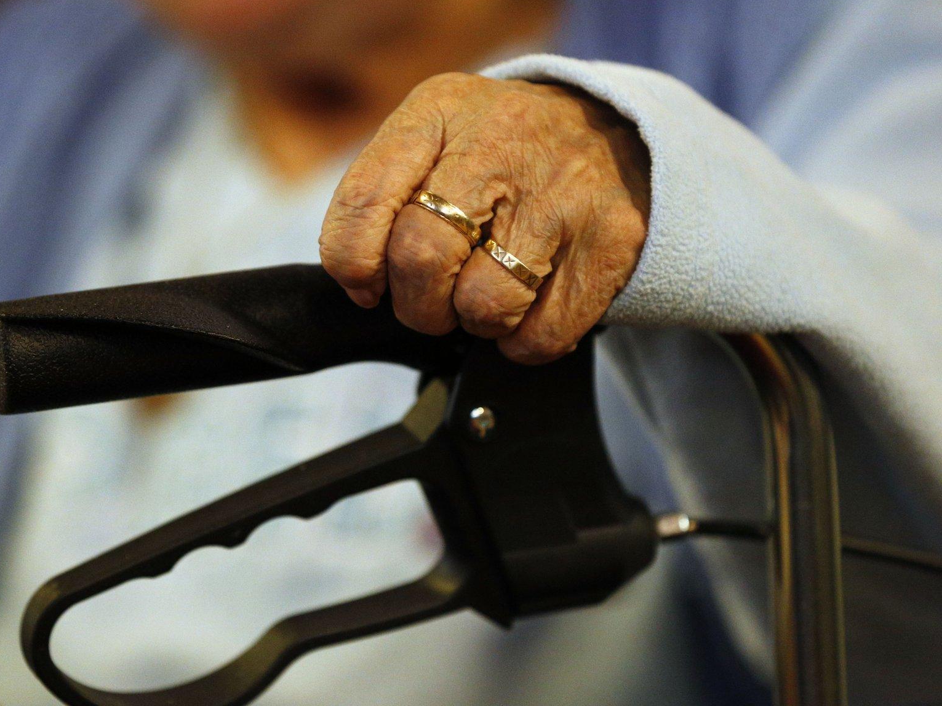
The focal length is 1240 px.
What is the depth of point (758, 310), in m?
0.328
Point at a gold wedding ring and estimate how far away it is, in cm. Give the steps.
Pixel: (448, 214)
Opposite edges: (417, 190), (480, 237)
Size in the image = √((480 − 417)² + (237 − 190)²) = 79 px
Actual size ≈ 1.9 cm
Depth = focal length × actual size ÷ size in the image = 1240 × 1.9 ÷ 79 = 29.8 cm
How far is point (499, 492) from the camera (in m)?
0.339
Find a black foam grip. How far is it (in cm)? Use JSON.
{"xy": [187, 337], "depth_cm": 30.1}
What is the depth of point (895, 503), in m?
0.403
